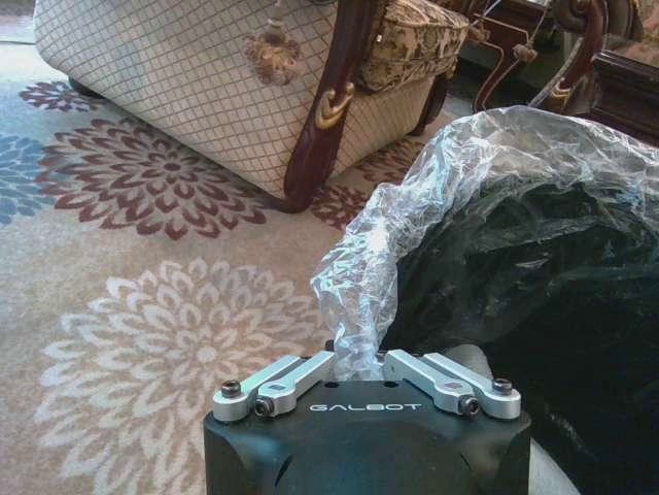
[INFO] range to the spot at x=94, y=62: 41.1in
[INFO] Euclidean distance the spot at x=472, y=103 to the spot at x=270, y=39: 71.6in
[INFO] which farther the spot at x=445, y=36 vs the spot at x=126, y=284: the spot at x=445, y=36
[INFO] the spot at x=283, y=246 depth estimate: 35.5in
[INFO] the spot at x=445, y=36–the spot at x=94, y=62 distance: 36.0in
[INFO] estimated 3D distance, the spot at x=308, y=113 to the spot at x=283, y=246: 11.3in
